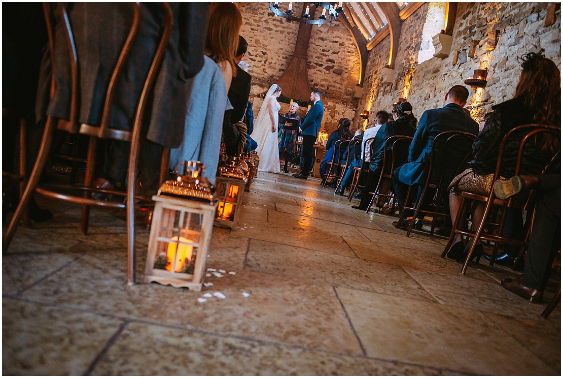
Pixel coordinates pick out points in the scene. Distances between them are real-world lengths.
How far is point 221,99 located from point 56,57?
71 centimetres

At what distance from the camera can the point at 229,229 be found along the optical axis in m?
2.11

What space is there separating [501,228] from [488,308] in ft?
3.31

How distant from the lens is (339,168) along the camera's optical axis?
7.40 meters

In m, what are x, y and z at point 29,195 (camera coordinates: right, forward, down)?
(-0.79, 1.16, 0.02)

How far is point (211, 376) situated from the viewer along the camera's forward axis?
29.2 inches

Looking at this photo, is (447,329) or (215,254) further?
(215,254)

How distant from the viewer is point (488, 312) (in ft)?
4.87

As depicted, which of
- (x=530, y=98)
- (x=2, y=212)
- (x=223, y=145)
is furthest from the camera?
(x=223, y=145)

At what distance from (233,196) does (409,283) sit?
1050 mm

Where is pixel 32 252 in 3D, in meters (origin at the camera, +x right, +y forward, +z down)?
(-0.80, 1.19, 0.20)

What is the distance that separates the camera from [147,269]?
1145 millimetres

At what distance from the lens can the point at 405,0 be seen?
9.18 m

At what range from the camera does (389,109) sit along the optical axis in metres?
9.64

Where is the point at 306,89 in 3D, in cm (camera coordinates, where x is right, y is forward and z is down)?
(81, 1196, -320)

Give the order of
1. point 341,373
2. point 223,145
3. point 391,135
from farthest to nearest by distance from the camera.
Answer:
point 391,135, point 223,145, point 341,373

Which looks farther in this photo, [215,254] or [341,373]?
[215,254]

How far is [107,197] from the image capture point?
215cm

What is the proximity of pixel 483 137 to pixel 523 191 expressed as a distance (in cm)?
62

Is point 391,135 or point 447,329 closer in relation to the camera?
point 447,329

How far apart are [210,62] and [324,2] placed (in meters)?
7.06

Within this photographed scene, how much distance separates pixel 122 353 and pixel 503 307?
5.05 ft

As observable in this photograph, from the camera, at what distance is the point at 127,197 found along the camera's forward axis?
122 cm
